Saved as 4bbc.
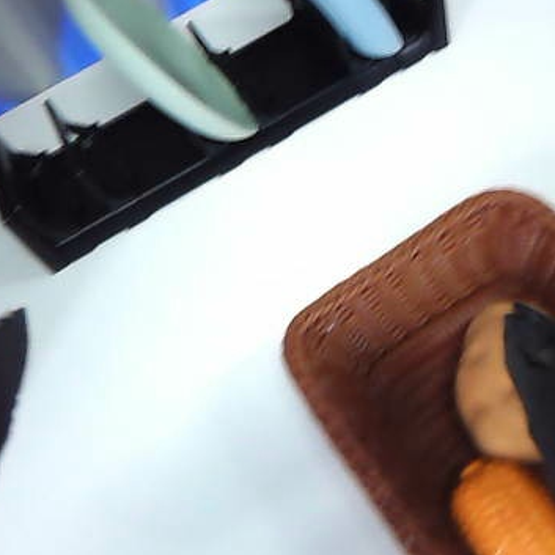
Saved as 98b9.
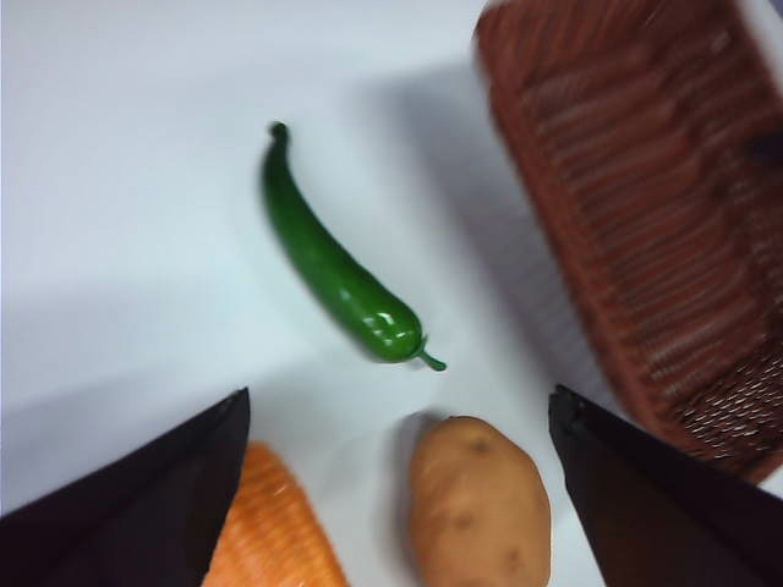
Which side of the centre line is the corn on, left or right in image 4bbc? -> right
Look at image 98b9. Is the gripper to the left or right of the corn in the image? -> right
